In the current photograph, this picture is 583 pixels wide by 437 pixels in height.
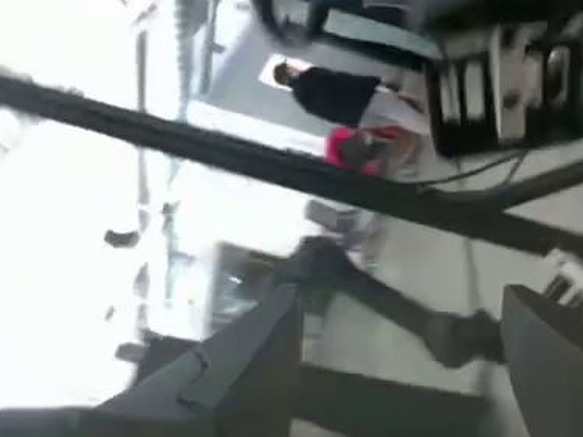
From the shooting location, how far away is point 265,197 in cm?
490.3

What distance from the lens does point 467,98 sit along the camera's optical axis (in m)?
0.166

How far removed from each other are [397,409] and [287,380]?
2559 mm

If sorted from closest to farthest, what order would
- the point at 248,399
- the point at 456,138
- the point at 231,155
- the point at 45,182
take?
the point at 248,399 < the point at 456,138 < the point at 231,155 < the point at 45,182

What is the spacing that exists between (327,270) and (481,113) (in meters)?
0.650

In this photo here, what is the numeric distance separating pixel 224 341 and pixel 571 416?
5.5 cm

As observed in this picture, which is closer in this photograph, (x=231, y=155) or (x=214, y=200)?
(x=231, y=155)

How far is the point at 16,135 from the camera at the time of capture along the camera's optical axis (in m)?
3.753

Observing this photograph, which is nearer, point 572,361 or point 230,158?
point 572,361

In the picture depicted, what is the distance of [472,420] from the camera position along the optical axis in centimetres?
241.6

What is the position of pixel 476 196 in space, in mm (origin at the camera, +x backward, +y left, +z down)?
(-573, -221, -27)

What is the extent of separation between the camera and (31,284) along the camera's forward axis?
398.1 centimetres

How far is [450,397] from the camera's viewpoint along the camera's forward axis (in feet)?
8.345

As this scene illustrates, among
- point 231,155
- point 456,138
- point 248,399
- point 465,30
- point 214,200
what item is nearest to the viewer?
point 248,399

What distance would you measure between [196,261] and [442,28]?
4.677m

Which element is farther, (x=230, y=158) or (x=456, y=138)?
(x=230, y=158)

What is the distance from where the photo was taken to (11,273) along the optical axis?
3873 millimetres

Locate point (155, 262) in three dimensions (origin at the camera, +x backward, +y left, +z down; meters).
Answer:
(-4.612, 1.171, 0.393)

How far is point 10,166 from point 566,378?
4.190m

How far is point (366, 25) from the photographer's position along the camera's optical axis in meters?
0.160

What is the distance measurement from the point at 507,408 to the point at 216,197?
3239mm

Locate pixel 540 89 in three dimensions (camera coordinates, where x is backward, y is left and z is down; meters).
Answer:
(-0.162, -0.085, -0.044)

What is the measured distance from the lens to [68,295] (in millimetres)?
4169
